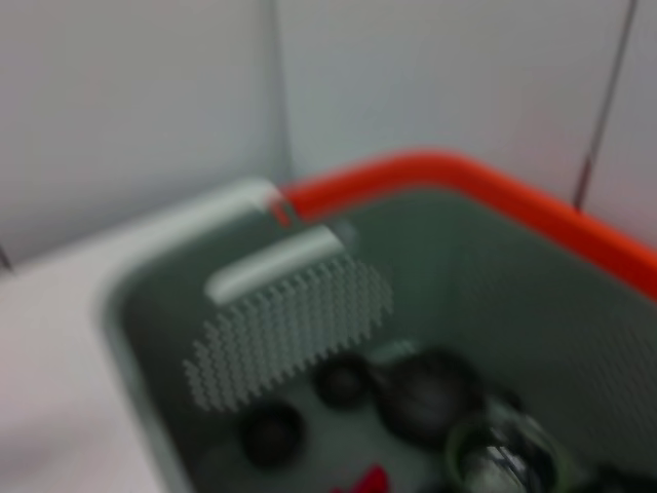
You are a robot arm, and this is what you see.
what's the real distance pixel (494, 401) to pixel (343, 446)
1: 218 millimeters
2: 117 millimeters
2
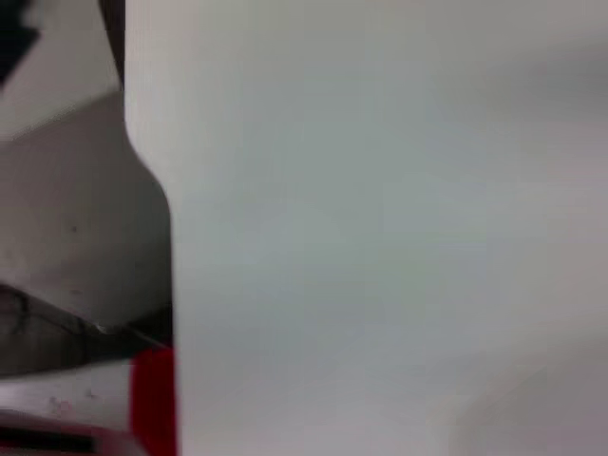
what's the real distance pixel (473, 231) to pixel (577, 180)
1: 10 millimeters
2: 16 millimeters
3: 28 millimeters
4: 47 millimeters
4
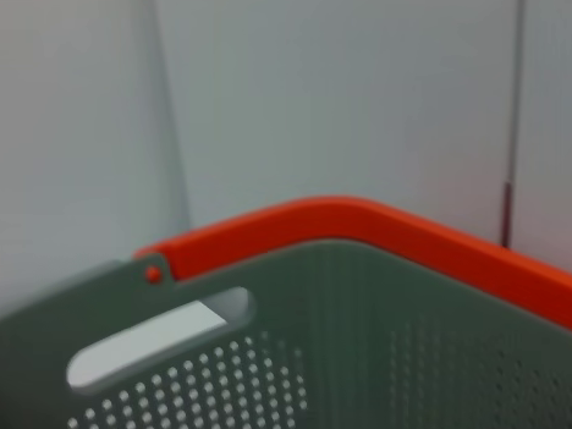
what's the real distance pixel (141, 83) to pixel (241, 383)
1: 375 millimeters
2: 798 millimeters
1
